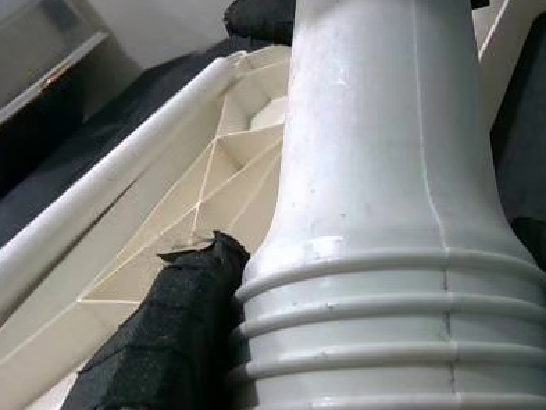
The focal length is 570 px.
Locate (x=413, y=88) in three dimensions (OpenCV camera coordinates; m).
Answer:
(0.022, -0.018, 0.086)

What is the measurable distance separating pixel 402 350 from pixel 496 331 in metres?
0.013

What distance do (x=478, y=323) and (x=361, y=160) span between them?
0.028 m

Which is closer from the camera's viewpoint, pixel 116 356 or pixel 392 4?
pixel 116 356

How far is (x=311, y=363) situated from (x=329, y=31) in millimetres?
59

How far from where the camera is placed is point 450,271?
0.066 metres

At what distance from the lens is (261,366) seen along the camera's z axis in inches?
2.74

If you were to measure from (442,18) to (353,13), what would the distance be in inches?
0.63

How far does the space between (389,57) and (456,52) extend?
14mm

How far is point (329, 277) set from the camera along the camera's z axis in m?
0.069

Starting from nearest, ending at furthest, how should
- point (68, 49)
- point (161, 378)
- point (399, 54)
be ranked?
point (161, 378)
point (399, 54)
point (68, 49)

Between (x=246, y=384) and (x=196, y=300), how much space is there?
0.013 m

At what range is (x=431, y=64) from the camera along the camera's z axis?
9.0 cm

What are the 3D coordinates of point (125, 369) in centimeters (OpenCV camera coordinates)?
(-1.6, 1.8, 6.6)

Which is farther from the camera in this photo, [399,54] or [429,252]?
[399,54]

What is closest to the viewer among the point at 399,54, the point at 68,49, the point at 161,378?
the point at 161,378

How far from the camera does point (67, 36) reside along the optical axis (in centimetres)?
98.4

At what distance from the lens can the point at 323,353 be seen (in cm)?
6.4

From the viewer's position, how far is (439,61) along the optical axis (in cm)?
9.1

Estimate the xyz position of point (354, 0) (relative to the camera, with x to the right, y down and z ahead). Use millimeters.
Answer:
(15, -36, 99)

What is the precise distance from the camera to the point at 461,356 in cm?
6.1

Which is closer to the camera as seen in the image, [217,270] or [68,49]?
[217,270]

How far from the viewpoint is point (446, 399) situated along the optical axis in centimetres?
5.8
